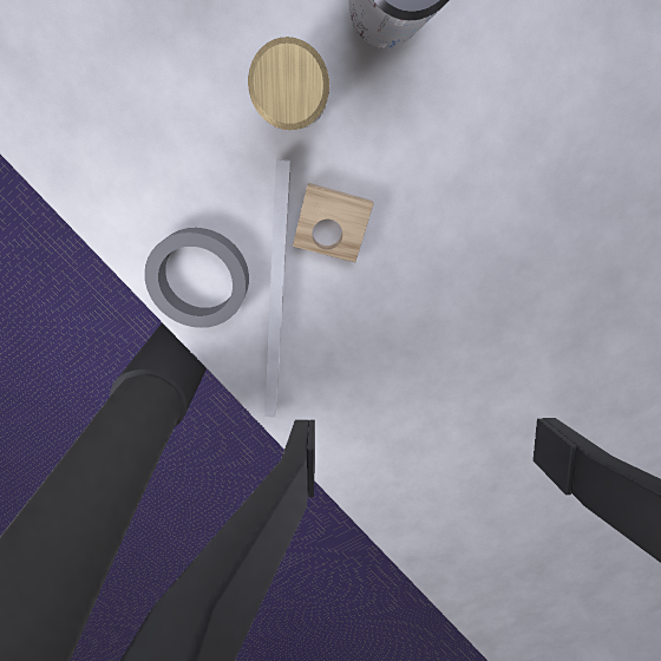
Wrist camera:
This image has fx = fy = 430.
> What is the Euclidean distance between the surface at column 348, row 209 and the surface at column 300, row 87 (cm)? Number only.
15.7
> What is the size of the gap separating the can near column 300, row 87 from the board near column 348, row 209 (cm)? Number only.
4.9
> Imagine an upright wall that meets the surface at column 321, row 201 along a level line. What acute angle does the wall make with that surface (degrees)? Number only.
90
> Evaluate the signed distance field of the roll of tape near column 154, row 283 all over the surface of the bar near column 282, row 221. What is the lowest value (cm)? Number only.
2.5
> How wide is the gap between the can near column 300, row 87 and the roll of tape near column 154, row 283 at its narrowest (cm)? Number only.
12.5
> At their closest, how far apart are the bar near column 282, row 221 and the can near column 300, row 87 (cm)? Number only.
2.8
